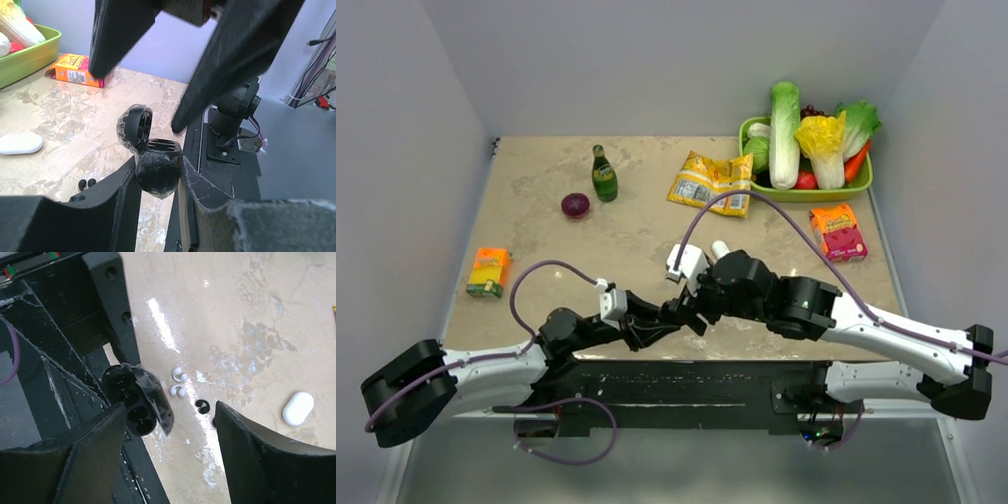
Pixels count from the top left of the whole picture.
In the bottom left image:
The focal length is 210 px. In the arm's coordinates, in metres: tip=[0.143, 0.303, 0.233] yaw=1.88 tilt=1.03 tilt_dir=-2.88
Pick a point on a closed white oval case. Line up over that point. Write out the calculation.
Closed white oval case: at (298, 408)
Spot straight below the gripper: (170, 406)
Offset right in the image ≈ 0.243 m
Offset up in the image ≈ 0.003 m
Image right, in the arm's axes = (cos(yaw), sin(yaw)) = (cos(1.88), sin(1.88)) = (-0.304, 0.953)
Image up, in the arm's axes = (-sin(yaw), cos(yaw)) = (-0.953, -0.304)
Move = offset right × image right + offset up × image up = 0.243 × (-0.304, 0.953) + 0.003 × (-0.953, -0.304) = (-0.077, 0.231) m
Target = tip + move = (0.143, 0.303) + (-0.077, 0.231) = (0.066, 0.534) m
Distance to move = √((-0.077)² + 0.231²) = 0.243 m
Lined up to begin with (within 0.02 m)? 0.243 ≥ 0.02, so no
